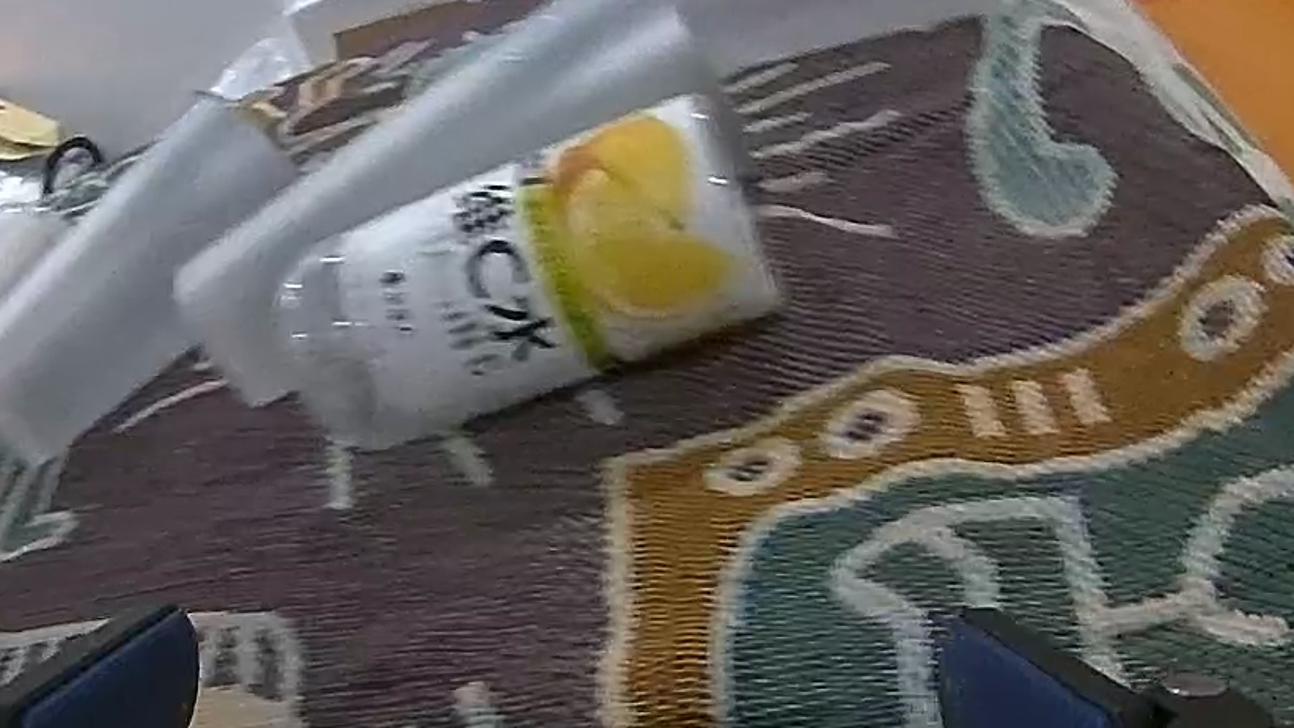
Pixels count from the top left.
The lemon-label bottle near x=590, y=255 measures 0.058 m across.
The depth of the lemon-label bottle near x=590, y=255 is 0.285 m.
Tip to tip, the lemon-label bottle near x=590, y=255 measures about 0.126 m.
